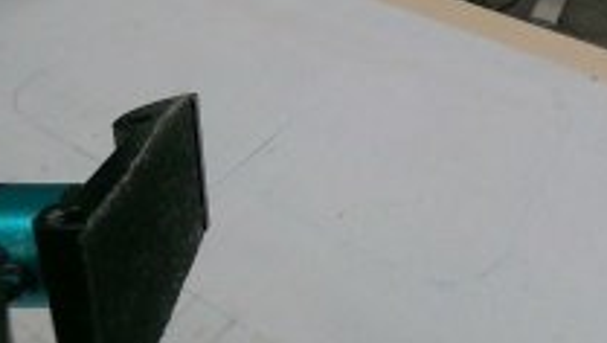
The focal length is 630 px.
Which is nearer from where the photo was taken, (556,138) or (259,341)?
(259,341)

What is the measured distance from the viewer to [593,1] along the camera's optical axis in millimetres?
1756

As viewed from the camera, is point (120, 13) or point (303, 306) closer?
point (303, 306)

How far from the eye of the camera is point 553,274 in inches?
11.04

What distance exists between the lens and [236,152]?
33.4 cm

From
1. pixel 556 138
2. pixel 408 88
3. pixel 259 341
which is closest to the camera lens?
pixel 259 341

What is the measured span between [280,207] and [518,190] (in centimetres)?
12.1

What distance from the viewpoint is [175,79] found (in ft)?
1.237

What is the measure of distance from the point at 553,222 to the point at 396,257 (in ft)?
0.268

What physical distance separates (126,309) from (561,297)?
23.9cm

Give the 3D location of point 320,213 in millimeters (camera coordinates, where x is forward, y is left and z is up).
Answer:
(305, -9, -20)

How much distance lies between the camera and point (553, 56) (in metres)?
0.435

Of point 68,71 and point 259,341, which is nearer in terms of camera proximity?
point 259,341

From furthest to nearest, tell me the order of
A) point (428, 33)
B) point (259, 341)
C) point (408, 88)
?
point (428, 33) > point (408, 88) > point (259, 341)

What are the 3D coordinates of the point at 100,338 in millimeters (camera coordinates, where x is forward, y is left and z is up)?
(71, 21, -18)

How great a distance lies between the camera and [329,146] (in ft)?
1.110

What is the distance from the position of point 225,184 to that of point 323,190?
4.9 cm

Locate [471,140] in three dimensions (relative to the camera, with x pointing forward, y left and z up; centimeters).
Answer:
(34.2, -9.3, 1.7)

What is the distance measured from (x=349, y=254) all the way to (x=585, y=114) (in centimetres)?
17.8

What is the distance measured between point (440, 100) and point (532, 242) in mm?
110

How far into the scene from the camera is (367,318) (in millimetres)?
264

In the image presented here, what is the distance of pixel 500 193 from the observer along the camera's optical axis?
1.035 ft

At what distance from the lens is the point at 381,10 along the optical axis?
17.32 inches
